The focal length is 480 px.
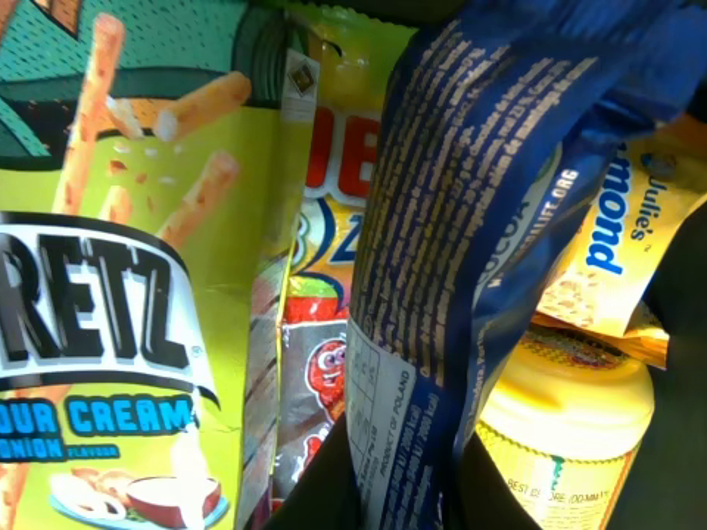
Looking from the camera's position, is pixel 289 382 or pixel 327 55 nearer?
pixel 327 55

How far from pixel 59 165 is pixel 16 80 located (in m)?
0.016

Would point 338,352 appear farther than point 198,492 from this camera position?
Yes

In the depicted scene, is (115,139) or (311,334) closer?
(115,139)

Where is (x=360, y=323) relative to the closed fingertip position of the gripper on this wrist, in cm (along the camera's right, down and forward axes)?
(-0.7, -2.5, -2.4)

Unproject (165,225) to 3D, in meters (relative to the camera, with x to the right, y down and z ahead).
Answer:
(-0.034, -0.007, 0.092)

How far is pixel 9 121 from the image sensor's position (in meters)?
0.091

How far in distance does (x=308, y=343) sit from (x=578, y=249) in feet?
0.248

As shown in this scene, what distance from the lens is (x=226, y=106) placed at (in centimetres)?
8.7

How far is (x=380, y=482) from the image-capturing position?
0.220 ft

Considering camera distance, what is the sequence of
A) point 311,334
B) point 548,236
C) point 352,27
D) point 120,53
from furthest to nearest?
point 311,334
point 352,27
point 120,53
point 548,236

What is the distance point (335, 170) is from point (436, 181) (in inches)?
2.46

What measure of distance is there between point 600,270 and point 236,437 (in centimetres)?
8.9

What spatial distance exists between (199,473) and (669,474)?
4.75 inches

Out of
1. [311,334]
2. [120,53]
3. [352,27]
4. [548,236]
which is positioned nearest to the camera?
[548,236]

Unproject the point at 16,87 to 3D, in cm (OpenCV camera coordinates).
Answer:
(-5.9, -3.1, 9.0)

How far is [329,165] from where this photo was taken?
0.120 meters

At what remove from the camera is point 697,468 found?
0.114m

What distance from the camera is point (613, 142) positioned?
6.1 cm

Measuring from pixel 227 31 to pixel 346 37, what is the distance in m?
0.034

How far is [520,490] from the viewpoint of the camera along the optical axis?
0.394 ft

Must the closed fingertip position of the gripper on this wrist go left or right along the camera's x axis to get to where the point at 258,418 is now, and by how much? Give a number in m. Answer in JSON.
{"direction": "left", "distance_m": 0.030}

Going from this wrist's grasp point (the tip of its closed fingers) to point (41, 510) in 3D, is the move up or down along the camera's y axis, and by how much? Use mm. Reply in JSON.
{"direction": "down", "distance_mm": 21}

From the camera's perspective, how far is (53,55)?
3.48 inches

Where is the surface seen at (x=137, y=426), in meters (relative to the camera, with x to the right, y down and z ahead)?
(-0.044, 0.033, 0.101)

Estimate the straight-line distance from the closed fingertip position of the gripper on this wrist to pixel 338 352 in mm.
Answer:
50

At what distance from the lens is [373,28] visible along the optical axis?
4.30 inches
